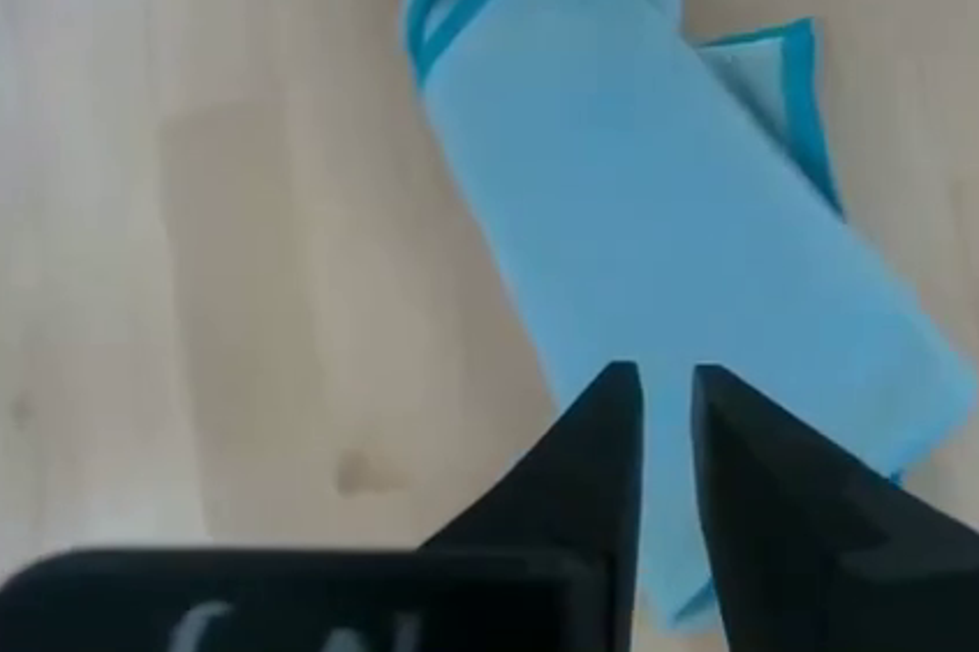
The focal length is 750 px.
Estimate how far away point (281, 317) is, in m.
0.232
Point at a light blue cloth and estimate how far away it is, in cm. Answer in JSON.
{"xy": [635, 149], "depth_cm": 20.2}
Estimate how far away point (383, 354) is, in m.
0.225
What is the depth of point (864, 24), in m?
0.210
